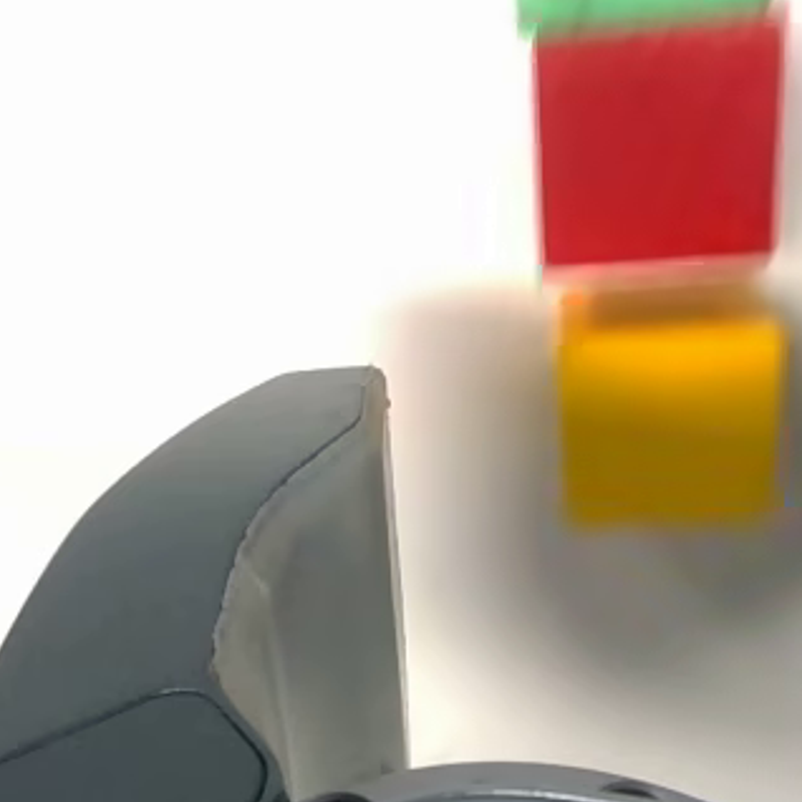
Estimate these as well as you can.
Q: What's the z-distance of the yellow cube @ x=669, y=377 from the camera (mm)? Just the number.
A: 185
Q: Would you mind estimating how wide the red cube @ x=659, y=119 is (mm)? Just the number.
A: 39
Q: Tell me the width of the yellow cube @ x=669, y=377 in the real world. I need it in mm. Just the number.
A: 41
